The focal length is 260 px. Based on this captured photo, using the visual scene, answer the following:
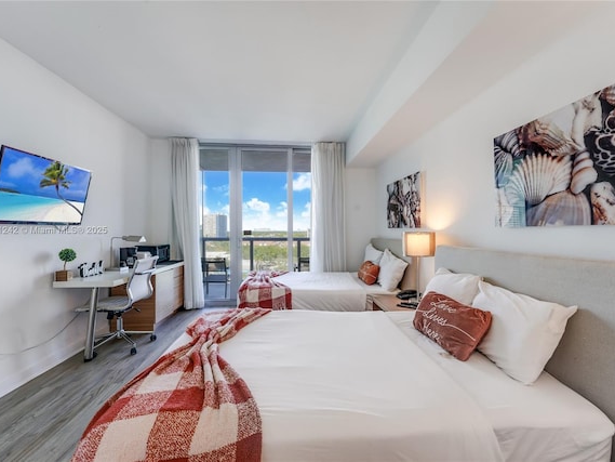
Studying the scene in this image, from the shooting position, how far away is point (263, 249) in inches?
186

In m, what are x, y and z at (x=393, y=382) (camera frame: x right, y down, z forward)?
(0.40, 0.69, 1.17)

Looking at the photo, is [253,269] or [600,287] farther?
[253,269]

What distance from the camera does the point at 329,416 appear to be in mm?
980

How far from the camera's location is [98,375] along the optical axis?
238 cm

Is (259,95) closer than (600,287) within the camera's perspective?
No

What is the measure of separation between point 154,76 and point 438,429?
3366 mm

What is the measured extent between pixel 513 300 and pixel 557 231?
48 centimetres

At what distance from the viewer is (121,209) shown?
366cm

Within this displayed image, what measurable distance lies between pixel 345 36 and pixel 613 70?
5.14 ft

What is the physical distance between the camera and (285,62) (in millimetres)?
2278

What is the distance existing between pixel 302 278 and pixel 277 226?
136 centimetres

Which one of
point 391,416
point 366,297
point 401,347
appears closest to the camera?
point 391,416

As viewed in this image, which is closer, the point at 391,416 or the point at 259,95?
the point at 391,416

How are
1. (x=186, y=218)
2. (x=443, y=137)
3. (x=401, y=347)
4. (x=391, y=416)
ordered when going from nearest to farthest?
(x=391, y=416) → (x=401, y=347) → (x=443, y=137) → (x=186, y=218)

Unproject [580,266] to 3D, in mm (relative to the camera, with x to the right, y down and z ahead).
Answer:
(1275, 166, 1168)

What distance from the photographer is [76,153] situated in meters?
2.89

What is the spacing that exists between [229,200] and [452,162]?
11.3ft

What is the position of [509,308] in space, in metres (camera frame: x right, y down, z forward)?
(1.08, 0.41, 1.34)

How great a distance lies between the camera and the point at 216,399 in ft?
3.53

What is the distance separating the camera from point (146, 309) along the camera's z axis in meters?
3.32

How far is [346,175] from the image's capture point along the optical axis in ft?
15.0

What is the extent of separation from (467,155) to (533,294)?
127cm
